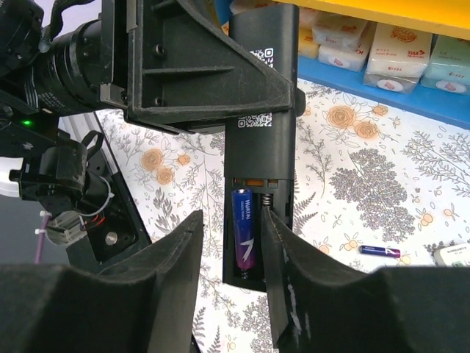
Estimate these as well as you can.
> Is the small white remote within a radius of 6 inches around the gripper fingertips?
No
> Is the blue-purple battery at <242, 196> within a radius of 1 inch around the gripper fingertips?
Yes
